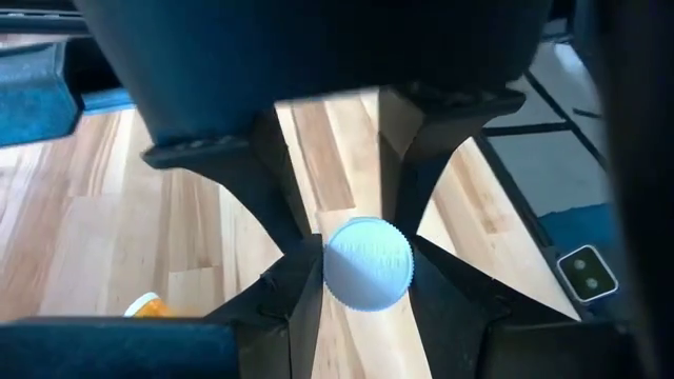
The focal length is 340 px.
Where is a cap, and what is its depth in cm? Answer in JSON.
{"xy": [367, 237], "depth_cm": 9.3}
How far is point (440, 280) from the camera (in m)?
0.078
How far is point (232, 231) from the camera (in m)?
0.310
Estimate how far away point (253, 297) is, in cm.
6.5
